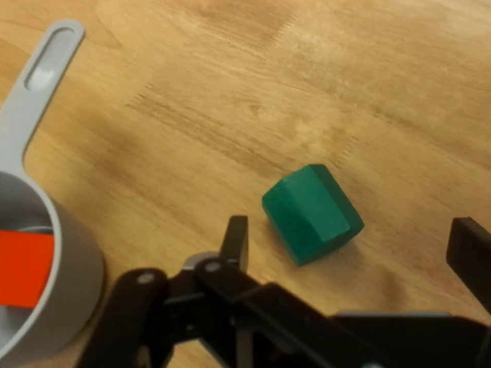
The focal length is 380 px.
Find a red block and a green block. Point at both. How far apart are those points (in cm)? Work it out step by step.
Red block: pixel (12, 268), depth ≈ 16.7 cm
Green block: pixel (313, 214), depth ≈ 17.1 cm
Offset across the image ≈ 13.6 cm
Depth offset = 17.1 - 16.7 = 0.4 cm
Straight-line distance = √(offset across the image² + depth offset²) = √(13.6² + 0.4²) = 13.6 cm
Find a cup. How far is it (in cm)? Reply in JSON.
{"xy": [79, 266], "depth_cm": 16.1}
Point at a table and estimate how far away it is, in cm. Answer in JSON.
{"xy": [408, 102], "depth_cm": 23.7}
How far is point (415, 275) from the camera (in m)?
0.198
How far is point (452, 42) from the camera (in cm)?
25.6
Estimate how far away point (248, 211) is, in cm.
21.1
